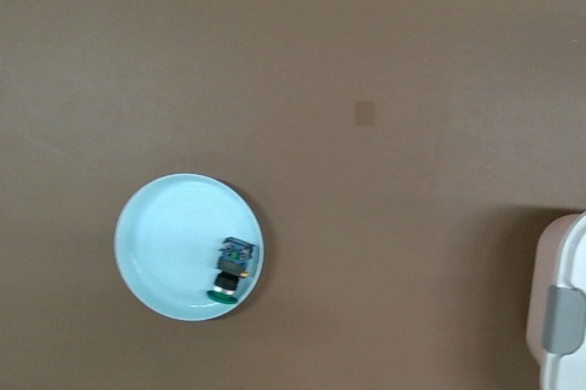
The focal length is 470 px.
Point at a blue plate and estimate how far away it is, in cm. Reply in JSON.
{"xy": [161, 237], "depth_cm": 59.2}
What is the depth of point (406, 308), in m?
0.599
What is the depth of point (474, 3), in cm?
55.2
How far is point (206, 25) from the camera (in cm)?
56.2
